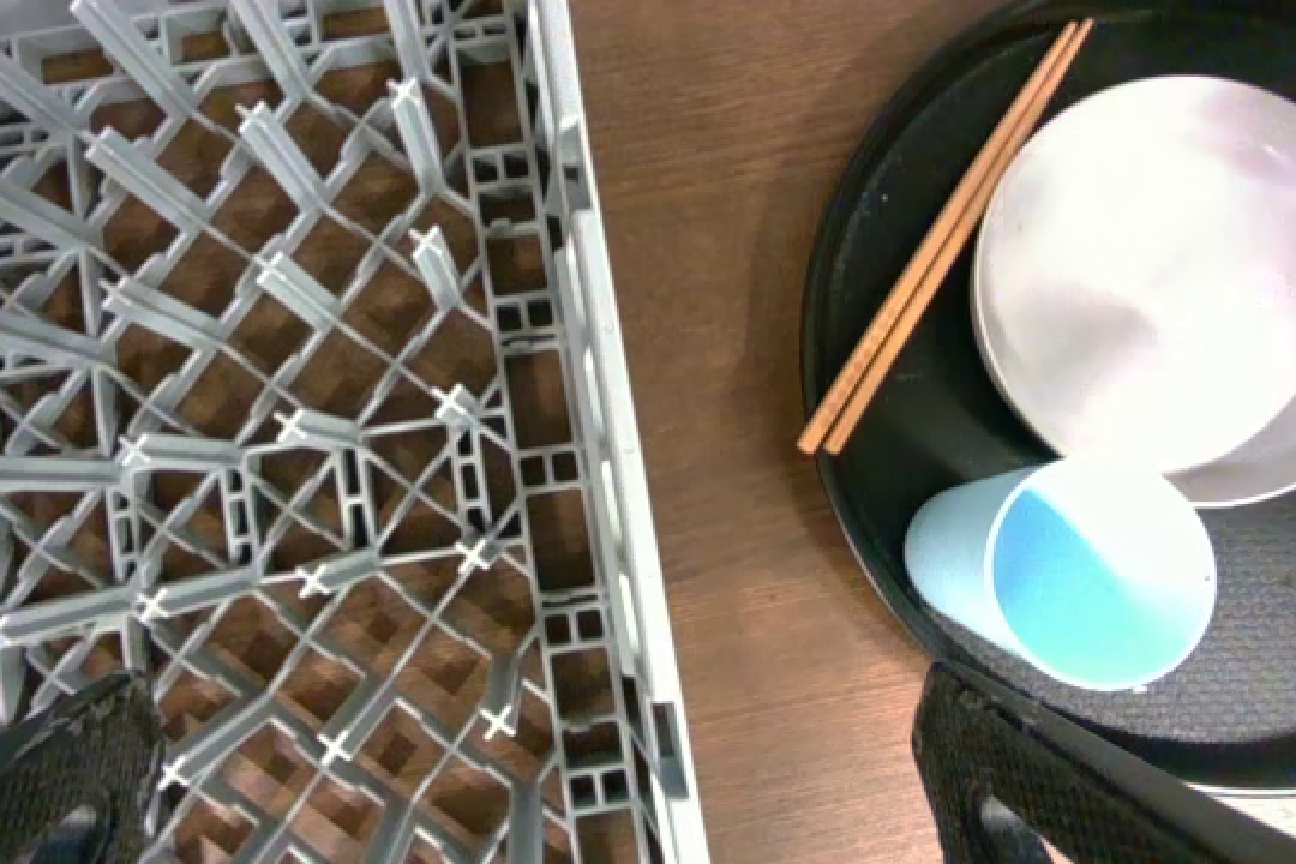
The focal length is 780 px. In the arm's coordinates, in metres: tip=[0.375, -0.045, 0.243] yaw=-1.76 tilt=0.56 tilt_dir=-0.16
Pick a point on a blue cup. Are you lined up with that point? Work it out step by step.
Blue cup: at (1074, 565)
Spot straight below the gripper: (548, 571)
Gap right in the picture: about 0.206 m
Gap up in the picture: about 0.007 m
Picture right, in the arm's axes = (cos(yaw), sin(yaw)) = (cos(-1.76), sin(-1.76)) = (-0.188, -0.982)
Picture up, in the arm's axes = (-sin(yaw), cos(yaw)) = (0.982, -0.188)
Move = gap right * picture right + gap up * picture up = 0.206 * (-0.188, -0.982) + 0.007 * (0.982, -0.188) = (-0.032, -0.204) m
New position = tip + move = (0.375, -0.045) + (-0.032, -0.204) = (0.343, -0.249) m
Length of the move = sqrt((-0.032)^2 + (-0.204)^2) = 0.206 m
Lined up (within 0.02 m)? 0.206 >= 0.02, so no
